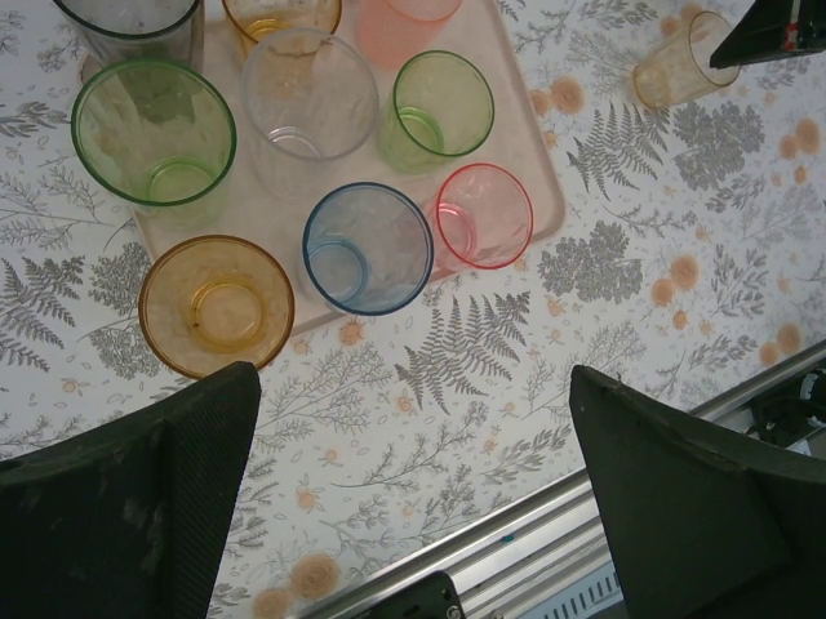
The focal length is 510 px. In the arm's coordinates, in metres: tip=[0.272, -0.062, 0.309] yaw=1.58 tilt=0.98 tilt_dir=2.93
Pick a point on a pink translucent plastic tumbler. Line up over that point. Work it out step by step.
Pink translucent plastic tumbler: at (480, 213)
Spot straight below the gripper: (310, 357)
Gap right in the image ≈ 0.147 m
Gap up in the image ≈ 0.130 m
Image right, in the arm's axes = (cos(yaw), sin(yaw)) = (cos(1.58), sin(1.58)) = (-0.009, 1.000)
Image up, in the arm's axes = (-sin(yaw), cos(yaw)) = (-1.000, -0.009)
Move = gap right × image right + gap up × image up = 0.147 × (-0.009, 1.000) + 0.130 × (-1.000, -0.009) = (-0.131, 0.146) m
Goal = tip + move = (0.272, -0.062) + (-0.131, 0.146) = (0.141, 0.084) m
Distance to move = √((-0.131)² + 0.146²) = 0.196 m
Already lined up (within 0.02 m)? 0.196 ≥ 0.02, so no
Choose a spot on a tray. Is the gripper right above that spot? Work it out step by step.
Tray: at (256, 218)
Spot straight below the gripper: (310, 357)
Gap right in the image ≈ -0.048 m
Gap up in the image ≈ 0.117 m
Image right, in the arm's axes = (cos(yaw), sin(yaw)) = (cos(1.58), sin(1.58)) = (-0.009, 1.000)
Image up, in the arm's axes = (-sin(yaw), cos(yaw)) = (-1.000, -0.009)
Move = gap right × image right + gap up × image up = -0.048 × (-0.009, 1.000) + 0.117 × (-1.000, -0.009) = (-0.117, -0.049) m
Goal = tip + move = (0.272, -0.062) + (-0.117, -0.049) = (0.155, -0.111) m
Distance to move = √((-0.117)² + (-0.049)²) = 0.127 m
Lined up (within 0.02 m)? 0.127 ≥ 0.02, so no
